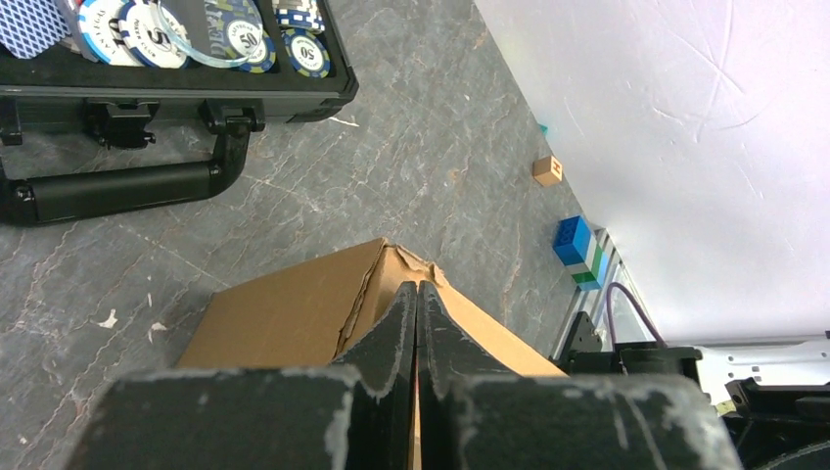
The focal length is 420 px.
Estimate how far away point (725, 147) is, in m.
0.60
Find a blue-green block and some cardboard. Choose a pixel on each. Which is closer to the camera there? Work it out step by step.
Blue-green block: at (575, 235), depth ≈ 60.9 cm
Cardboard: at (284, 320), depth ≈ 19.5 cm
Comparison: 19.5 < 60.9
Closer to the camera: cardboard
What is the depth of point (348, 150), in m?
0.39
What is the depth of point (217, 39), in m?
0.26
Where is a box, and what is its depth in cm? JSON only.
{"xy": [545, 166], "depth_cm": 61.5}
